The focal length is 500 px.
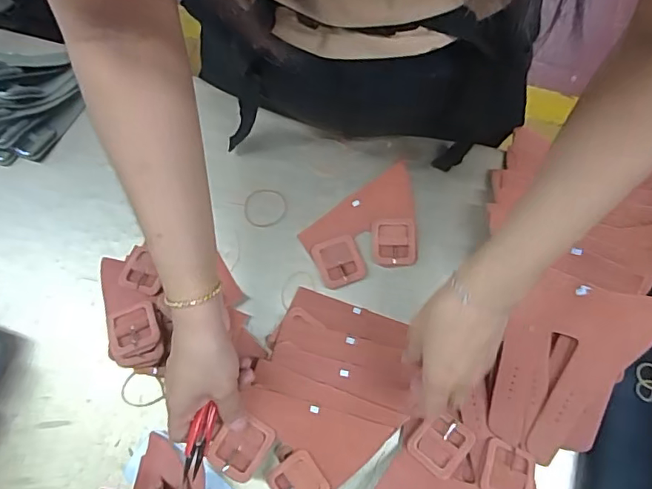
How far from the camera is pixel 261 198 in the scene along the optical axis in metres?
0.562

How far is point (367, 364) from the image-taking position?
0.480 meters

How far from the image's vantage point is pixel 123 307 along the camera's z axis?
498 millimetres

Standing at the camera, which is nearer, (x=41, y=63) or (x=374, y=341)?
(x=374, y=341)

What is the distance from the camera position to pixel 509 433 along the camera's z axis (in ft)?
1.548

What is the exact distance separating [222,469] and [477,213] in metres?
0.368

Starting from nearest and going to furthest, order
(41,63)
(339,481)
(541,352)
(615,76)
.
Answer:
1. (615,76)
2. (339,481)
3. (541,352)
4. (41,63)

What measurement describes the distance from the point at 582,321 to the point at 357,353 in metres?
0.216

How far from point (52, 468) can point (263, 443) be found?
206mm

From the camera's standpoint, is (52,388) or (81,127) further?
(81,127)

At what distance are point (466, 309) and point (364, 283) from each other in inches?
6.77

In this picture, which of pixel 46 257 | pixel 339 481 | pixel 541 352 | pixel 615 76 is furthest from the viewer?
pixel 46 257

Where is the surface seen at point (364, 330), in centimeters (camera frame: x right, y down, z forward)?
(3.9, 8.6, 50.5)

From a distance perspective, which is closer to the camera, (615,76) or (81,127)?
(615,76)

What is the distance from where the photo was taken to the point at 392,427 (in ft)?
1.477

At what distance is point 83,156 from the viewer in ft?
1.874

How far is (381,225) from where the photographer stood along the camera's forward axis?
0.544 m

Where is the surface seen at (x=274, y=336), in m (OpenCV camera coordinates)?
(-0.053, 0.094, 0.516)

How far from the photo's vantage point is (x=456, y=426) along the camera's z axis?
1.539ft

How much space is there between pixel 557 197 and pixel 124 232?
43.3cm

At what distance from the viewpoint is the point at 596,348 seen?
0.470 m

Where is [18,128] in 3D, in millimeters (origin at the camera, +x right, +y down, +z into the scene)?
(-343, -129, 562)

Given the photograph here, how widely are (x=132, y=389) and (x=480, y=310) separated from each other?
343mm
